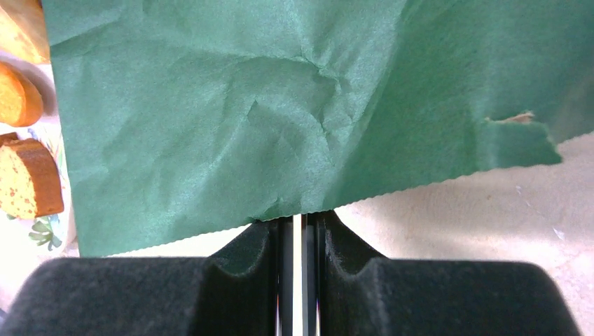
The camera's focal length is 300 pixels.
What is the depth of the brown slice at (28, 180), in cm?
32.3
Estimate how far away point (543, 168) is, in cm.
14.5
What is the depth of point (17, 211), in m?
0.333
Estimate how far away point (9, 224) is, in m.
0.413
